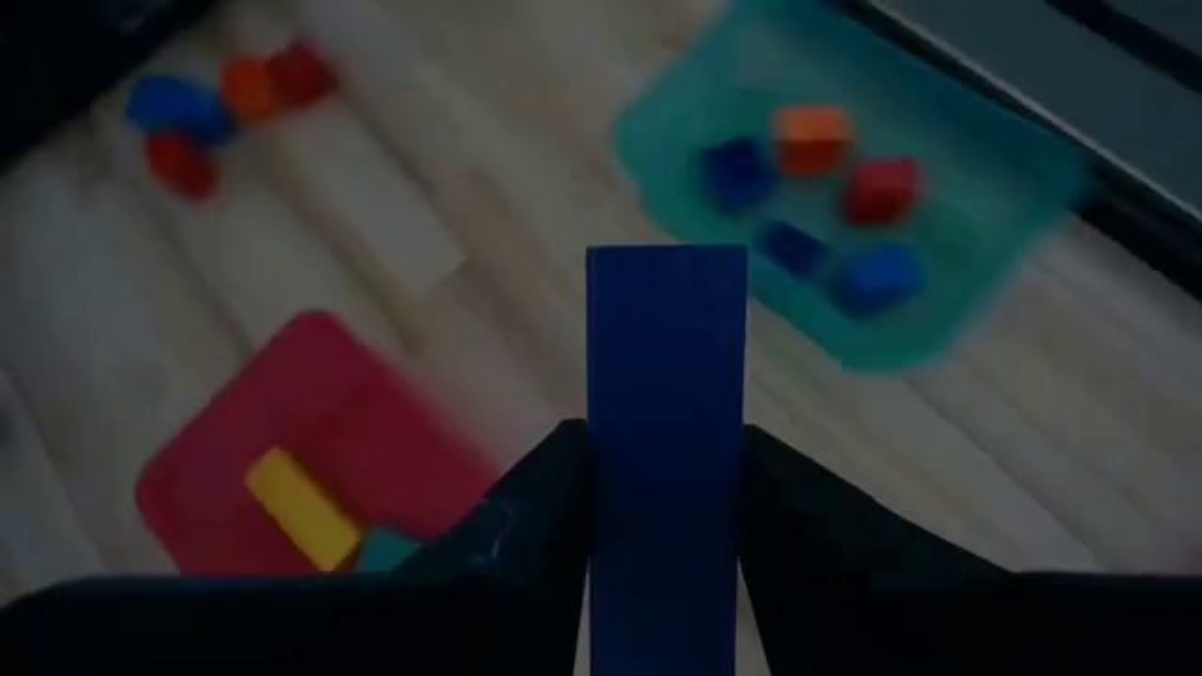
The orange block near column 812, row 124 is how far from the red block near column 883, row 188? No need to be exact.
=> 0.05 meters.
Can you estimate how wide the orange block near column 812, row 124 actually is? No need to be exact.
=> 0.04 meters.
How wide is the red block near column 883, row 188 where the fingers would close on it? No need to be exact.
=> 0.03 meters.
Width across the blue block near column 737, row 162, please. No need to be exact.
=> 0.04 meters.
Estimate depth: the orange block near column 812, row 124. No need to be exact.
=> 0.32 meters.
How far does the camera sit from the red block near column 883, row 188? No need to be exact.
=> 0.31 meters.
